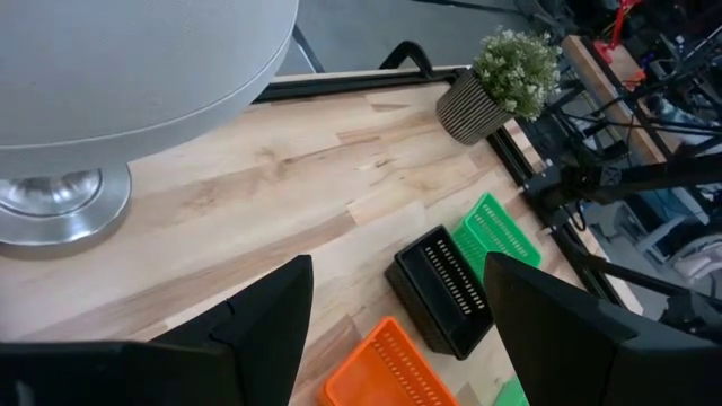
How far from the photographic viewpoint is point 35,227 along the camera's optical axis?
0.995 ft

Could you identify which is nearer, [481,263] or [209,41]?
[209,41]

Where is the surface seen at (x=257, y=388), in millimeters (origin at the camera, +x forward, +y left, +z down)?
(67, 20, 34)

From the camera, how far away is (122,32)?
0.358 ft

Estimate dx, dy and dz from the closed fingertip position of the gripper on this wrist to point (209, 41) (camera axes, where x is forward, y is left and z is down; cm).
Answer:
(2.3, 6.7, -8.0)

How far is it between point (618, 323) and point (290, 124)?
0.525 meters

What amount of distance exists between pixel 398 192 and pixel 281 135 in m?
0.210

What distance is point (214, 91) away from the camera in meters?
0.143

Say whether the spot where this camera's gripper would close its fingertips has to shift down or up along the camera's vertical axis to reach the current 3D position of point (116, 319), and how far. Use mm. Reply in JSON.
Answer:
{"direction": "down", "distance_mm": 83}

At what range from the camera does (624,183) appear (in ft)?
2.220

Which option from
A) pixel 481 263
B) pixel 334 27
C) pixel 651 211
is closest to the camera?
pixel 481 263

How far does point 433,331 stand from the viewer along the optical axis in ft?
1.559

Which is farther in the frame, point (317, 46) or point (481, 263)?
point (317, 46)

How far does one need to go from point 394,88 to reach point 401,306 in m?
0.443

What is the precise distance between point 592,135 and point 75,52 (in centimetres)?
329.6

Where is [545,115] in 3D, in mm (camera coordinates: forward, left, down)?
(2810, -1399, -705)

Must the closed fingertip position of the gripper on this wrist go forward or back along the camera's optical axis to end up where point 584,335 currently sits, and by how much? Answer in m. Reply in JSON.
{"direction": "back", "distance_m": 0.047}

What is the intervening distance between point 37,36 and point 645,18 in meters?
4.231

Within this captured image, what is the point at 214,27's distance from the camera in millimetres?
132

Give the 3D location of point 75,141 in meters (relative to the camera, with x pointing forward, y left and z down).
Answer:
(0.113, 0.090, -0.020)

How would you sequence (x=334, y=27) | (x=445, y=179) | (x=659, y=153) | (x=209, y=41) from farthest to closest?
1. (x=334, y=27)
2. (x=659, y=153)
3. (x=445, y=179)
4. (x=209, y=41)

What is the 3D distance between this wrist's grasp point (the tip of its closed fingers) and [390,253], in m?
0.436

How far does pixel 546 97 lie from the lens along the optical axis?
2.223 feet

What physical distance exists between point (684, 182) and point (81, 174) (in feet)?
2.740

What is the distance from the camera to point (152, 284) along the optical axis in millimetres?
355

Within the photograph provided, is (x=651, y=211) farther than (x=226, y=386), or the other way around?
(x=651, y=211)

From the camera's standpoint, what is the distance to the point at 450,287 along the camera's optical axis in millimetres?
552
